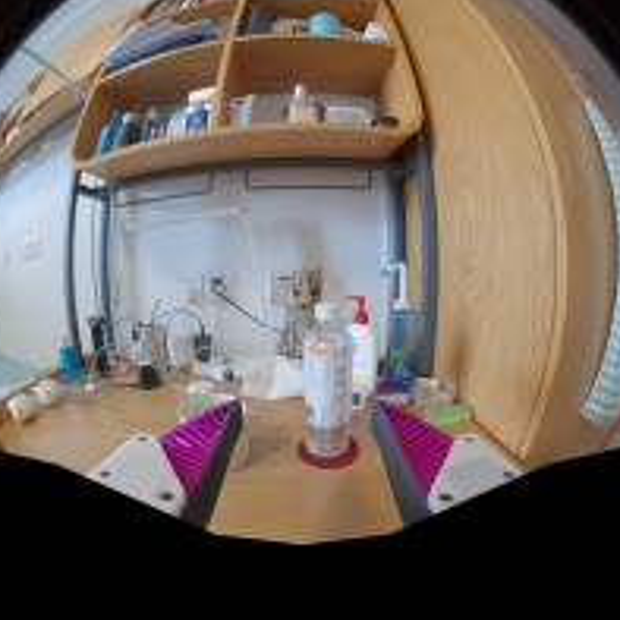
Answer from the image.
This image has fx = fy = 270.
1. From where this photo was taken, how far away is the red cap?
20.0 inches
2. How far from the camera would you say the wooden desk at (265,486) is?
10.9 inches
